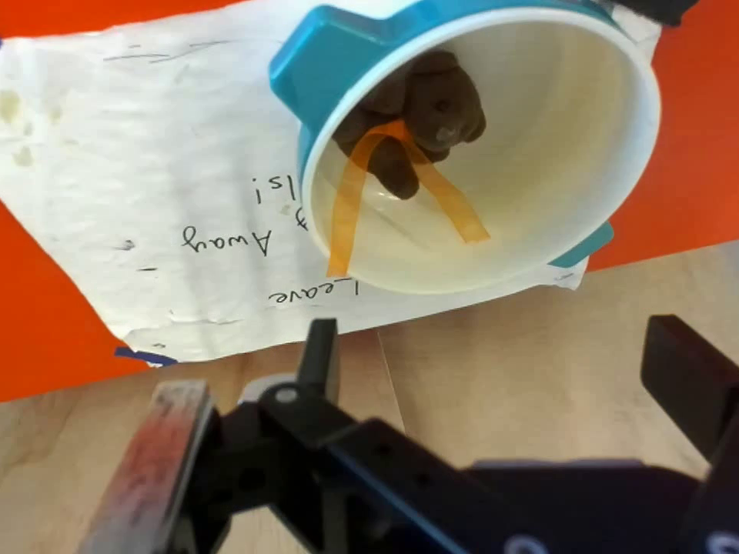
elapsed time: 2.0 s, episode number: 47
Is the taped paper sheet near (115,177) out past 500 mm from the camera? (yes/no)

No

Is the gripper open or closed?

The gripper is open.

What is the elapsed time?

The elapsed time is 2.0 s.

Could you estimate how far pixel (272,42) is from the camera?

Roughly 208 mm

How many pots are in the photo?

There is one pot.

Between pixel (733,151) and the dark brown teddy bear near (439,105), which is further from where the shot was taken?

Pixel (733,151)

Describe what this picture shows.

A black gripper is near a teal pot with a cream interior that holds a brown toy and an orange ribbon, resting on a sheet of paper with handwriting over an orange surface.

